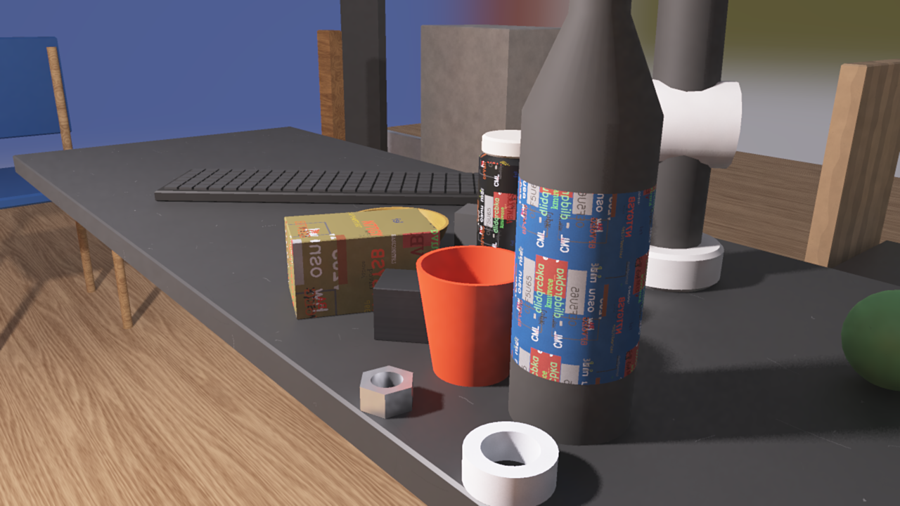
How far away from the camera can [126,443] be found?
1624 mm

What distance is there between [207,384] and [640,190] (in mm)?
1726

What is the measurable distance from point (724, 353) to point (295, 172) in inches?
25.93

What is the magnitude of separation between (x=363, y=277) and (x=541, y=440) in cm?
24.0

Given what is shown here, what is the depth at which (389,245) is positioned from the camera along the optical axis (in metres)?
0.57

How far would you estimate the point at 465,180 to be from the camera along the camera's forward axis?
965 millimetres

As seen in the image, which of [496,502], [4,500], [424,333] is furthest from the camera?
[4,500]

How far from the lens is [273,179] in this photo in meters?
0.95

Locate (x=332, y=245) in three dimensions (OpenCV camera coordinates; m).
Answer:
(-0.092, -0.006, 0.559)

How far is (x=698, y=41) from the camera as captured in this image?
59.6cm

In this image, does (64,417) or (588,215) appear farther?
(64,417)

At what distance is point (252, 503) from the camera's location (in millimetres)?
1433

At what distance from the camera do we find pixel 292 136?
136.3 centimetres

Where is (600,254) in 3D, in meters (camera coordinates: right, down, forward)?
(0.079, 0.001, 0.373)

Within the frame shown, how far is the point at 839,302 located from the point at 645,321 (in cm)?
18.7

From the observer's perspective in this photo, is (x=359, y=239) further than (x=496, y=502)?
Yes

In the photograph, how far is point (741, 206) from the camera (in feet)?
11.99
